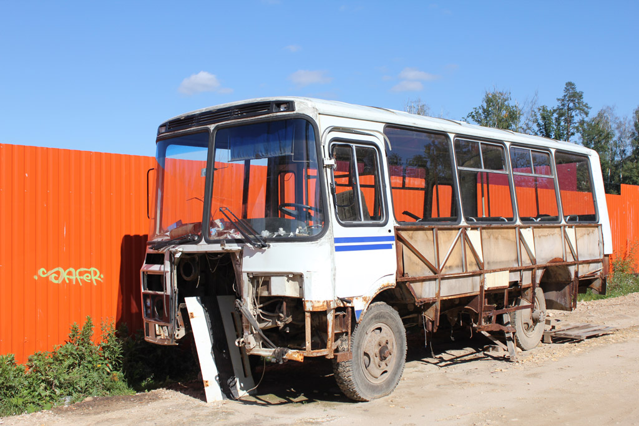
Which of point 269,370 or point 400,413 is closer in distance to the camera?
point 400,413

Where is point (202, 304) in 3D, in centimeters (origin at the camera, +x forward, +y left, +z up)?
(655, 130, -102)

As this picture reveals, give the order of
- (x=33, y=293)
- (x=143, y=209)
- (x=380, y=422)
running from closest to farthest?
(x=380, y=422)
(x=33, y=293)
(x=143, y=209)

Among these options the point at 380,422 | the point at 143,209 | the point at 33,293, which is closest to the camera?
the point at 380,422

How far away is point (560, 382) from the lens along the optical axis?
711 centimetres

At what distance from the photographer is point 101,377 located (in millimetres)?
7152

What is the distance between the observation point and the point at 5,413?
6184 millimetres

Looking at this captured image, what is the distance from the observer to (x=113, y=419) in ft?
19.2

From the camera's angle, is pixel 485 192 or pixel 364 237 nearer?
pixel 364 237

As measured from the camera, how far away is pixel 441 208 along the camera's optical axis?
742cm

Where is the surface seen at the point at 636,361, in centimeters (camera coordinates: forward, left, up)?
(812, -438, -205)

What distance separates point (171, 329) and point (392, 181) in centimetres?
298

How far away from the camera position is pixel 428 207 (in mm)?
7359

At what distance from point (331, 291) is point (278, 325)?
0.70 meters

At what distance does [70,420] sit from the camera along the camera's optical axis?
590 centimetres

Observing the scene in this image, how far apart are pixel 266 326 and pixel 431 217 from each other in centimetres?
256

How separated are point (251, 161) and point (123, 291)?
3.07 meters

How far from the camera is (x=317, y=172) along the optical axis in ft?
19.0

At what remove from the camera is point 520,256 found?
8547 mm

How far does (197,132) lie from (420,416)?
388 cm

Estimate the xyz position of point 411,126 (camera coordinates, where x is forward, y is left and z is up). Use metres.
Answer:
(7.09, -1.11, 1.05)

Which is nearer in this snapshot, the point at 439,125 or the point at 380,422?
the point at 380,422

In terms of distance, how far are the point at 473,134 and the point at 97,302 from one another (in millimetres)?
5509
